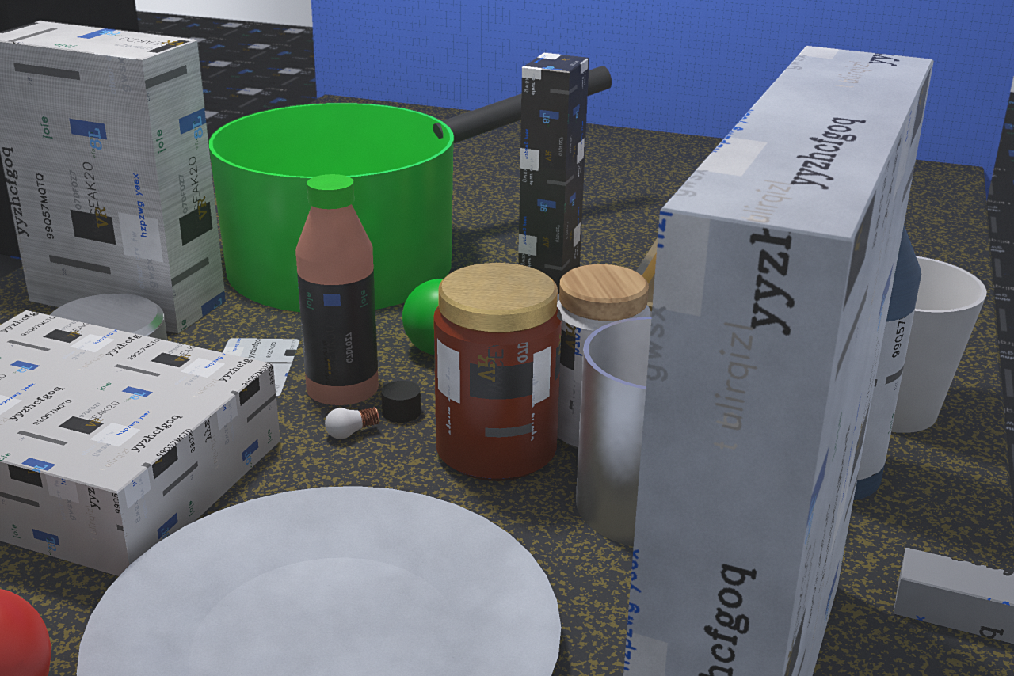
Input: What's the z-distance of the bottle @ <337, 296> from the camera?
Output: Maybe 764 millimetres.
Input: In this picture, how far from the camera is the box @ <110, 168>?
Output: Maybe 847 millimetres.
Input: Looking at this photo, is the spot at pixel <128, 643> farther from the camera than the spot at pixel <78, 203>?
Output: Nope.
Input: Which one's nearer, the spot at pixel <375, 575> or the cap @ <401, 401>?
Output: The spot at pixel <375, 575> is closest.
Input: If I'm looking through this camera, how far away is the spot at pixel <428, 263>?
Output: Depth: 955 millimetres.
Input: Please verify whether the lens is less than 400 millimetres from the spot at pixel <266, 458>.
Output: Nope.
